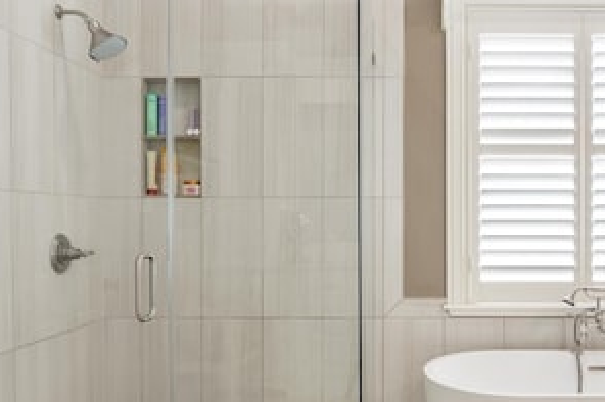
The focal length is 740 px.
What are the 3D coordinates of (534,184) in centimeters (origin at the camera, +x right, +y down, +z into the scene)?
(103, -7, 319)

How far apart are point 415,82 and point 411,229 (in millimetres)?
657

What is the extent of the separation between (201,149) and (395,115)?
50.0 inches

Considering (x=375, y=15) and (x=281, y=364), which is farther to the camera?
(x=375, y=15)

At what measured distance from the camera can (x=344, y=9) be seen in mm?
2343

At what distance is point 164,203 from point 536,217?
1.70 m

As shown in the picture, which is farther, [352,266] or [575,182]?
[575,182]

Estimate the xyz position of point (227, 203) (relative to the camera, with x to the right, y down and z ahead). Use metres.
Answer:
(-0.22, 0.01, 2.27)

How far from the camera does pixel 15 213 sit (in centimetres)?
244

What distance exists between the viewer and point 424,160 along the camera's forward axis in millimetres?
3279

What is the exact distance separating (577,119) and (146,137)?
190 cm

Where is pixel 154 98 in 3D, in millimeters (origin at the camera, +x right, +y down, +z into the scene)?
(-431, -302, 2288)

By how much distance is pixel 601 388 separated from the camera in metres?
3.03

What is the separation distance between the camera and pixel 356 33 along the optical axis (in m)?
2.34

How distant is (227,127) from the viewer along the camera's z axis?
226cm

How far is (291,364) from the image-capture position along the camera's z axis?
230 centimetres

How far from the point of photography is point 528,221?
3189mm

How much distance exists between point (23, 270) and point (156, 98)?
700mm

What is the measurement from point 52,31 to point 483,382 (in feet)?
6.89

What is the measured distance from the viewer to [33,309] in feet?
8.03

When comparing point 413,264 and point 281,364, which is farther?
point 413,264
